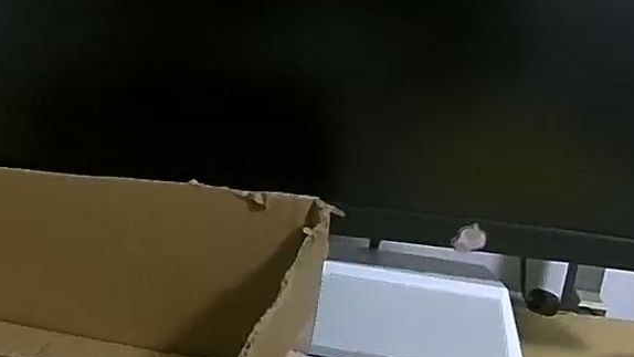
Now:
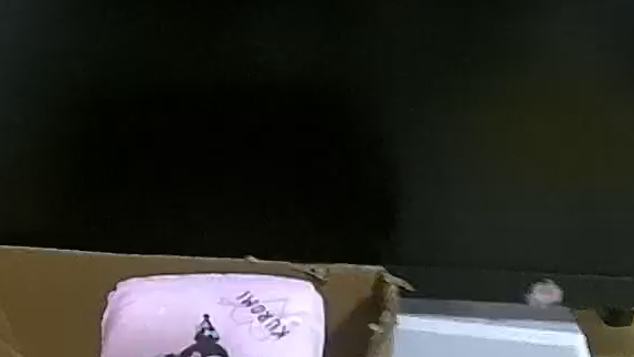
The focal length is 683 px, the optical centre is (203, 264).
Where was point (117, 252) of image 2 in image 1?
[67, 173]
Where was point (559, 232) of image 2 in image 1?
[485, 175]
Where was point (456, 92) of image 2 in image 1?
[395, 31]
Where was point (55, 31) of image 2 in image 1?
out of view
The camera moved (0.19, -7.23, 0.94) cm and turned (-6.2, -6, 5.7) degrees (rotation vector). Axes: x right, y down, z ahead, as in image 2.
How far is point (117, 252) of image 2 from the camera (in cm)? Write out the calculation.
Match in image 1: (67, 173)
Lens distortion: small
Corrected for the turn = (67, 173) rotated by (6.2, 6, -5.7) degrees = (126, 109)
Disparity in y = 109 - 252 = -143 px
Pixels from centre = 109 - 264 = -155 px
Depth = (focal length * move down - pixels from centre * move ahead) / disparity = (683 * (-7.23) - (-155) * 0.94) / (-143) = (-4938.09 - (-145.7)) / (-143) = -4792.39 / (-143) = 33.5 cm
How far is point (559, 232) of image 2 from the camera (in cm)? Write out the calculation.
Match in image 1: (485, 175)
Lens distortion: too large to triangulate
Depth ~ 26.3 cm
